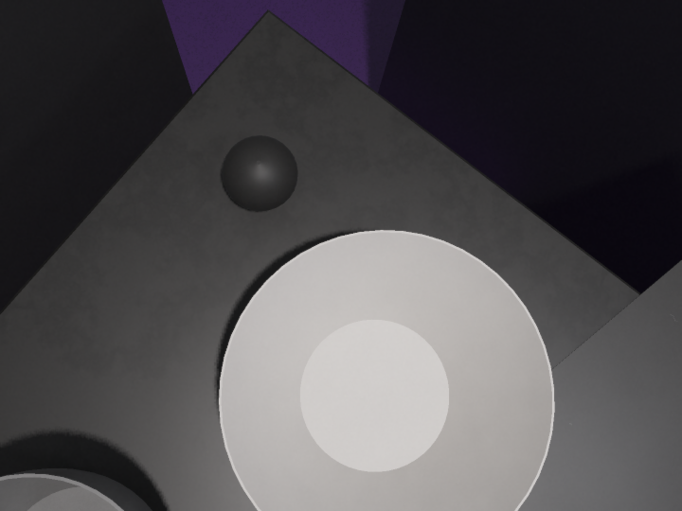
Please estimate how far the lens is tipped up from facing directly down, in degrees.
11
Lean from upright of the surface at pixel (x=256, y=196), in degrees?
37
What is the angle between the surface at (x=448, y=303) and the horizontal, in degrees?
57
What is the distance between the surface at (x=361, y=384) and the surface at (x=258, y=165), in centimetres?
13.6
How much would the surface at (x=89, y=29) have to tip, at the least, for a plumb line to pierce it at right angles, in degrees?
90
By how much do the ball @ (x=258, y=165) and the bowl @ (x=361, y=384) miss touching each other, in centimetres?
5.1
